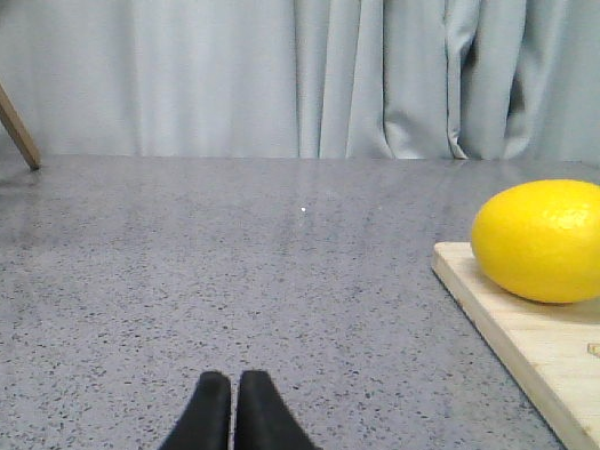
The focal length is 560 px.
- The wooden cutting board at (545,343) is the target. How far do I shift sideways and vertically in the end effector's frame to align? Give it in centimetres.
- Right by 15.1 centimetres / down by 6.5 centimetres.
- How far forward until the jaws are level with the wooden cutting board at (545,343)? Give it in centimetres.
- 14.0 centimetres.
